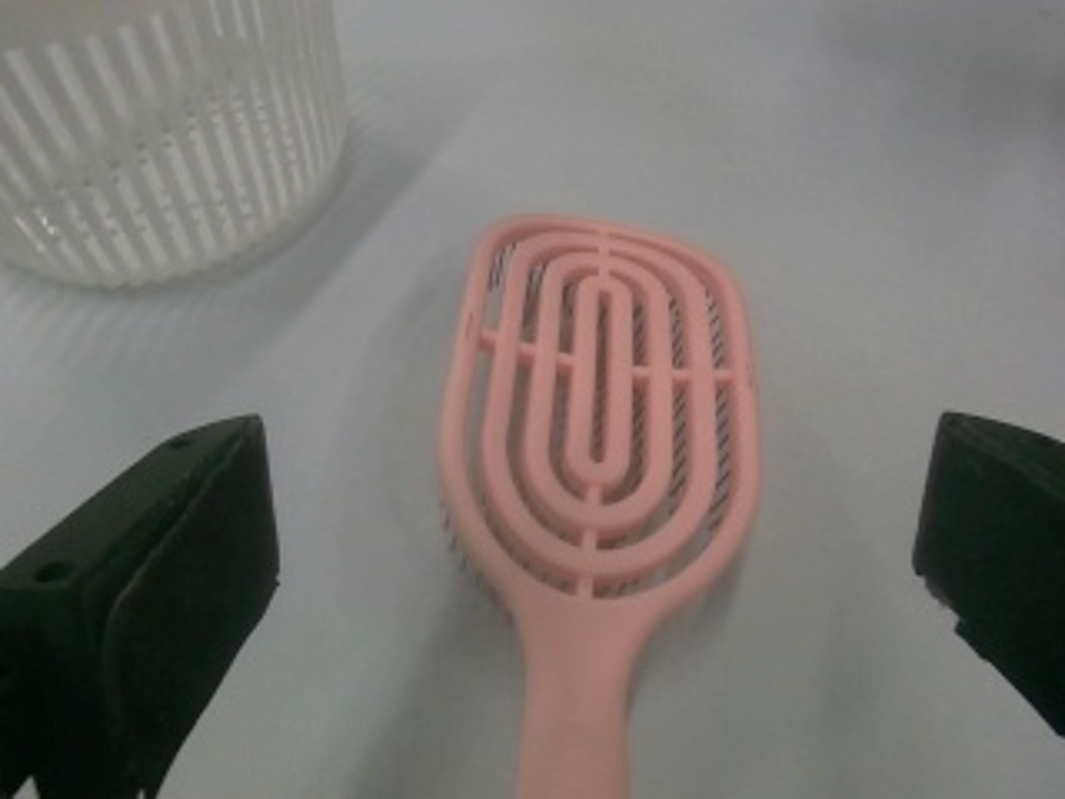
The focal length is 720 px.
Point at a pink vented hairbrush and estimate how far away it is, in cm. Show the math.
Pixel: (600, 434)
Opposite edges: (447, 507), (753, 507)
Apparent size = 753 − 447 = 306 px
Actual size ≈ 6.5 cm
Distance = focal length × actual size / apparent size = 720 × 6.5 / 306 = 15.3 cm
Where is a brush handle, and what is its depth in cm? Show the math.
Pixel: (580, 674)
Opposite edges: (525, 716), (622, 719)
Apparent size = √((622 − 525)² + (719 − 716)²) = 97 px
Actual size ≈ 1.9 cm
Distance = focal length × actual size / apparent size = 720 × 1.9 / 97 = 14.1 cm
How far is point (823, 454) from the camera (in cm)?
20.3
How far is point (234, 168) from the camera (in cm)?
19.7
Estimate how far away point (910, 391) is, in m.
0.219
